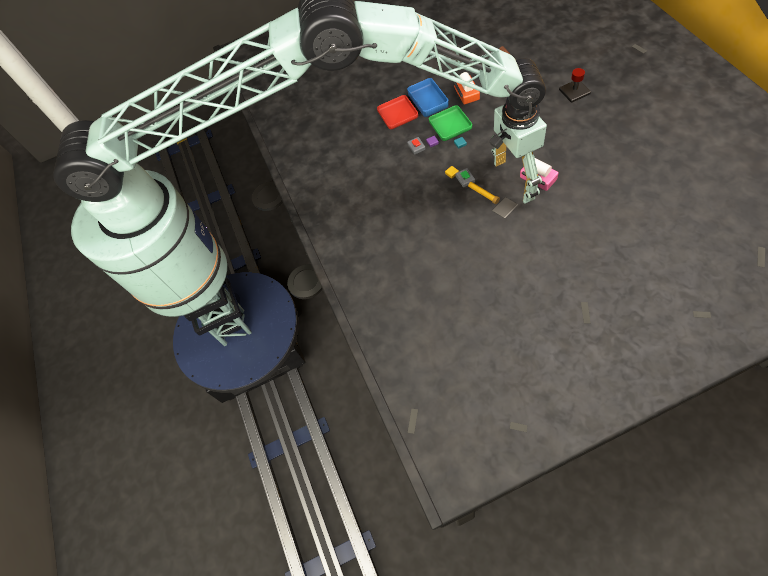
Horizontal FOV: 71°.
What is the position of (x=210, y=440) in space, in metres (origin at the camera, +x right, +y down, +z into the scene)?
(-0.689, 0.605, 2.135)

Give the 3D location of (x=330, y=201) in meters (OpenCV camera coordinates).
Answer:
(-0.161, -0.260, 1.616)

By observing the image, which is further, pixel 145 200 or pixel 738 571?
pixel 738 571

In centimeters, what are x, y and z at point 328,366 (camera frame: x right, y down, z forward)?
(-22.8, 32.3, 220.9)

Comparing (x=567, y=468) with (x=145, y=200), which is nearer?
(x=145, y=200)

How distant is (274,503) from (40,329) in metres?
1.46

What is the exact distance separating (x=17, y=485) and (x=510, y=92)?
215.2 centimetres

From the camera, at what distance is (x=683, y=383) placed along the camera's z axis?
121.7 centimetres

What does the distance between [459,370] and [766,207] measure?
35.78 inches

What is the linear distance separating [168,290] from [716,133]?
63.44 inches

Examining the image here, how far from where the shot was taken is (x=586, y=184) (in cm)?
150.9

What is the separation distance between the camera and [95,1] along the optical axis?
253.0 cm

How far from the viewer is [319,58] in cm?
103.5

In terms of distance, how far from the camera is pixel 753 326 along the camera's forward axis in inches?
49.35

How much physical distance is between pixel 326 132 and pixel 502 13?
2.551ft

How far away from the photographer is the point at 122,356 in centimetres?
237.7

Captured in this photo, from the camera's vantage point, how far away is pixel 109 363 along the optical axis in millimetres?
2370

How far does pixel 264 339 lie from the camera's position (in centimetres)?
201.8

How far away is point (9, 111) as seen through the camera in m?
2.76

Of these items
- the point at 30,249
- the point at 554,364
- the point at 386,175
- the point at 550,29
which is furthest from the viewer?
the point at 30,249

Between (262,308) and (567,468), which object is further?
(262,308)

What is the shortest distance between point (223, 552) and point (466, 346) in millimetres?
1269

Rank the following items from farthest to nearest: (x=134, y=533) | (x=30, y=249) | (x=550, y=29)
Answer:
(x=30, y=249), (x=134, y=533), (x=550, y=29)
